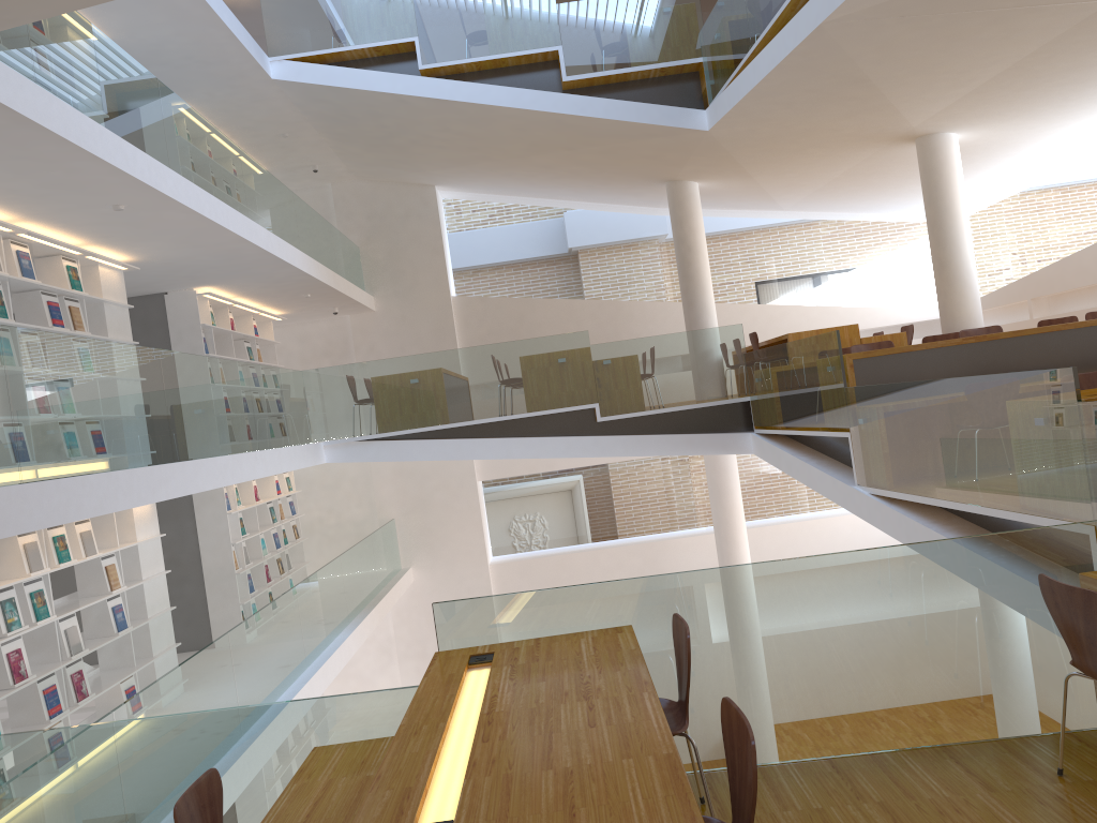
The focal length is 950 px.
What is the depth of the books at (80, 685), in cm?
682.0
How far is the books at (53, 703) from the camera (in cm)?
645.2
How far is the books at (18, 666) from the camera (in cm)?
610.9
